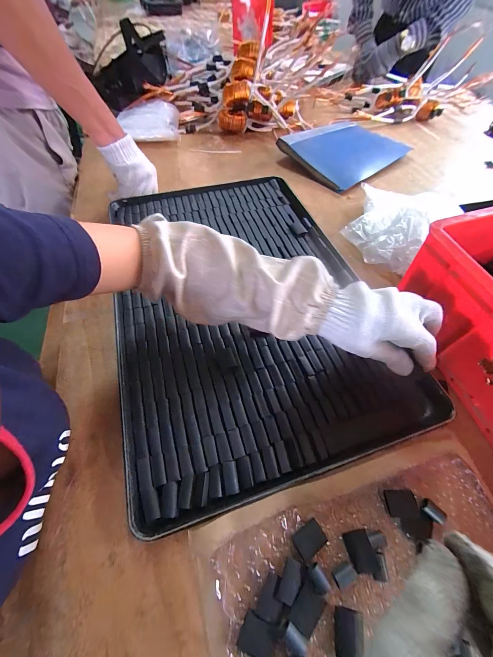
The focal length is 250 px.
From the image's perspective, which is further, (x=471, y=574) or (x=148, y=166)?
(x=148, y=166)

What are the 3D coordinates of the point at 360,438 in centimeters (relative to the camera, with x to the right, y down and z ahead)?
(13.7, 13.2, 30.1)

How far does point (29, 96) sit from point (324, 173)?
0.624 m

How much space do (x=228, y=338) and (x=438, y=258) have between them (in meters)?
0.295

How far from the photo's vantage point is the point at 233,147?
73.7 centimetres

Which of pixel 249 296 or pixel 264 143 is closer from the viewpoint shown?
pixel 249 296

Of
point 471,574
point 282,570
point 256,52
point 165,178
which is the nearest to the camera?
point 471,574

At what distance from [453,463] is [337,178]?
617 millimetres

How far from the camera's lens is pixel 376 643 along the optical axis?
4.94 inches

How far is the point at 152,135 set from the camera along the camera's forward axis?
0.723 m

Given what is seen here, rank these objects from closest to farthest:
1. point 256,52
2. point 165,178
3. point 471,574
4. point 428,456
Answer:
point 471,574, point 428,456, point 165,178, point 256,52

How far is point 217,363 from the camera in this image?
1.147ft

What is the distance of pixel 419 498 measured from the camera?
0.913 ft

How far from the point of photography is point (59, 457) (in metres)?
0.245

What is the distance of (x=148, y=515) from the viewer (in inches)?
10.03

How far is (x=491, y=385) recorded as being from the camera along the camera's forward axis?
0.304 metres

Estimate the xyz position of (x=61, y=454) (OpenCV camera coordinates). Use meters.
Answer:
(-0.181, 0.123, 0.246)

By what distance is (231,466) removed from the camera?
11.06 inches

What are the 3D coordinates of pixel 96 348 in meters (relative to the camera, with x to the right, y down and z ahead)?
(-0.223, 0.030, 0.375)

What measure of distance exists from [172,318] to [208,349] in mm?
78

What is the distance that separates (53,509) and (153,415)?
13.4cm

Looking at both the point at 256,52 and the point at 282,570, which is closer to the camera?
the point at 282,570

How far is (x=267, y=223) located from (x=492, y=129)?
39.76 inches
